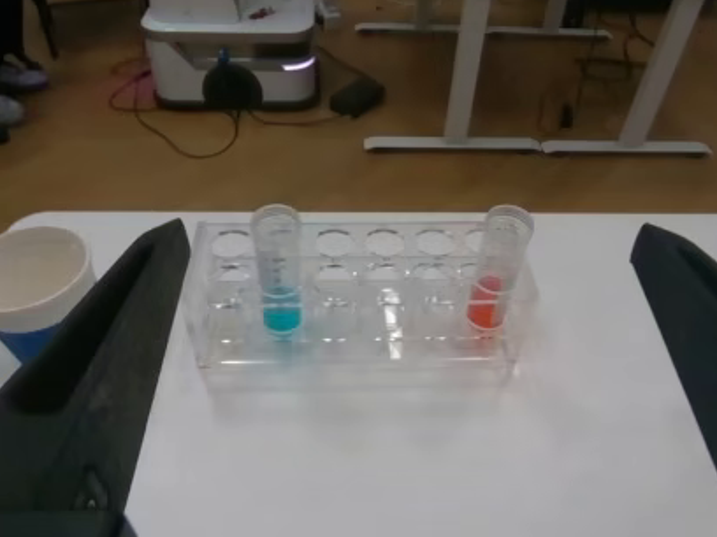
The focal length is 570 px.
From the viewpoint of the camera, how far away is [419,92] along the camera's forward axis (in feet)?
7.129

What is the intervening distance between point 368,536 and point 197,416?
0.137 metres

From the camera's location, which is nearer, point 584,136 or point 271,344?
point 271,344

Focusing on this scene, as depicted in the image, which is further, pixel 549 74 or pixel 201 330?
pixel 549 74

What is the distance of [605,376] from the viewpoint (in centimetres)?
41.5

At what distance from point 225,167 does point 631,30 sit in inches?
82.83

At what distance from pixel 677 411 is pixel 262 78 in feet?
5.920

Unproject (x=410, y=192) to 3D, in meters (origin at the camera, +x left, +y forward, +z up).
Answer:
(-0.158, 1.721, 0.232)

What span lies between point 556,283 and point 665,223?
0.152 metres

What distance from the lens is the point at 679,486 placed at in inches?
14.10

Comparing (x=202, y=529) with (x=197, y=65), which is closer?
(x=202, y=529)

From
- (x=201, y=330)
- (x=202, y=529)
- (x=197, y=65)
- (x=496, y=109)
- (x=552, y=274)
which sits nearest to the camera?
(x=202, y=529)

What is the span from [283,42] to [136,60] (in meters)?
0.778

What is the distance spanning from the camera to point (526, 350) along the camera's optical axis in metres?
0.430

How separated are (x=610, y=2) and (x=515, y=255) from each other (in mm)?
3047

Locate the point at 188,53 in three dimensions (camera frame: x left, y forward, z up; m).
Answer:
(0.565, 1.890, 0.720)

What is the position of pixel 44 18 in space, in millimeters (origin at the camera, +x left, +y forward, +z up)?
(1279, 2305, 1023)

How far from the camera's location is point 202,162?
1.803 metres

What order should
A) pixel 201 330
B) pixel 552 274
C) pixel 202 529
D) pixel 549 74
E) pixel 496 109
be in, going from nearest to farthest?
pixel 202 529 → pixel 201 330 → pixel 552 274 → pixel 496 109 → pixel 549 74

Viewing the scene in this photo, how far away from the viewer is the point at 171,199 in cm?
166.6

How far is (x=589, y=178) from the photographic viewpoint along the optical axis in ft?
5.928

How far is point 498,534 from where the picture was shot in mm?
335

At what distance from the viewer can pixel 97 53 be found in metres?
2.319
